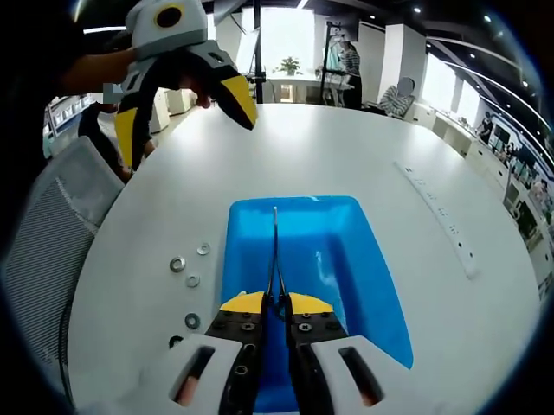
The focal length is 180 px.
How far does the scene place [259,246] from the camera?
190 mm

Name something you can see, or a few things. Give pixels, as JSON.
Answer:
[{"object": "tweezers", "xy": [275, 251]}]

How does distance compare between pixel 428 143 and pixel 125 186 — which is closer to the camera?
pixel 125 186

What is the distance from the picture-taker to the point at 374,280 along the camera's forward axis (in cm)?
12.6

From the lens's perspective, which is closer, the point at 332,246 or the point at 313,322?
the point at 313,322

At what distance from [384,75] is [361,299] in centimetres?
467.0

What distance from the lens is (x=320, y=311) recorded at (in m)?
0.081

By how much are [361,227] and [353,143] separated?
1.009 feet

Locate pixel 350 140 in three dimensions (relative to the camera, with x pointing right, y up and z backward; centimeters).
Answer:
(17.5, 17.3, -40.0)

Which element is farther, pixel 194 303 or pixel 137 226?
pixel 137 226

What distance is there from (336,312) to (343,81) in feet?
7.678

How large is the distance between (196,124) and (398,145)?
0.606m

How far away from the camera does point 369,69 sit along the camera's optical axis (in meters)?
2.787

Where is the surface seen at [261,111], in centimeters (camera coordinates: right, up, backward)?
(-5.7, 34.5, -56.1)

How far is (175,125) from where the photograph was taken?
8.893 ft

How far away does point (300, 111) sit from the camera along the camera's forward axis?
1.844 feet

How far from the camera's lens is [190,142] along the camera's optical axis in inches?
15.33

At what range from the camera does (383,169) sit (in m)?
0.316
